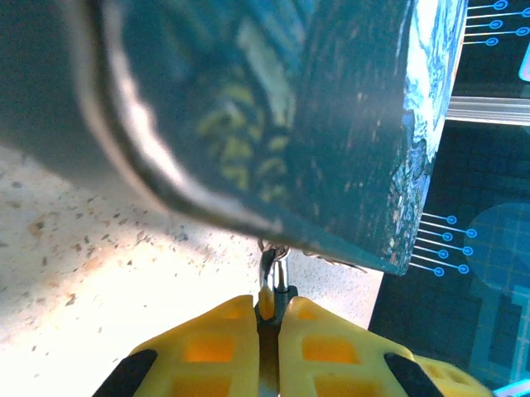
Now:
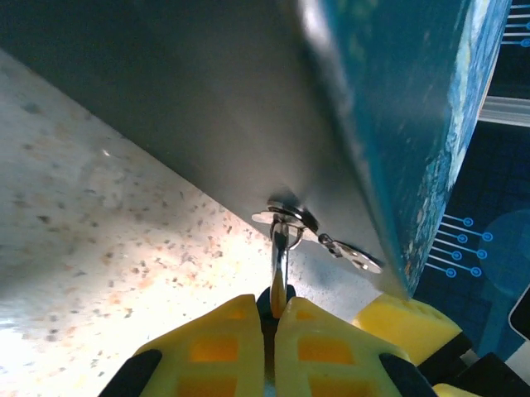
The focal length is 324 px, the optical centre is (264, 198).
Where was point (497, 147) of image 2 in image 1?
[473, 145]
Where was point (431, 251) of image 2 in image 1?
[415, 251]
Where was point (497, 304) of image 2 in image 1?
[487, 301]
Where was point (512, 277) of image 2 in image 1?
[499, 272]
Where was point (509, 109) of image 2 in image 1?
[481, 108]
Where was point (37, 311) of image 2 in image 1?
out of view
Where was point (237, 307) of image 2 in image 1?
on the gripper
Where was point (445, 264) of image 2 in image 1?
[432, 263]
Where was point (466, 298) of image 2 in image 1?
[456, 296]
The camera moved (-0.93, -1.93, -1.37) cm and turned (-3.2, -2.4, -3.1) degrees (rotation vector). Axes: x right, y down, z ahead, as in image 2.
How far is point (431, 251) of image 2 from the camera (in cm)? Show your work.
In image 1: (415, 251)
Lens distortion: small
Corrected for the turn = (415, 251) rotated by (3.2, 2.4, 3.1) degrees = (428, 242)
Parallax in y = 242 - 251 = -9 px, too small to triangulate
Estimated depth ≈ 66.2 cm
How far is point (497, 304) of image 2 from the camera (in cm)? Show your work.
In image 1: (487, 301)
Lens distortion: small
Corrected for the turn = (487, 301) rotated by (3.2, 2.4, 3.1) degrees = (498, 296)
Parallax in y = 296 - 304 = -8 px, too small to triangulate
Estimated depth ≈ 58.6 cm
